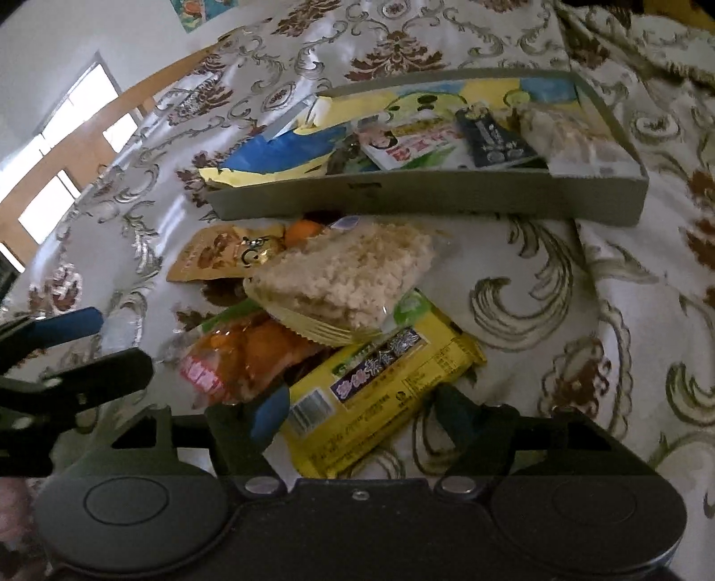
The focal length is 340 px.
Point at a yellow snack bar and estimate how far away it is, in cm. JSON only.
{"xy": [380, 384], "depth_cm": 15.8}
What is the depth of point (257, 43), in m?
0.530
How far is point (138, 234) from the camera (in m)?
0.281
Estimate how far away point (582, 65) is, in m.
0.291
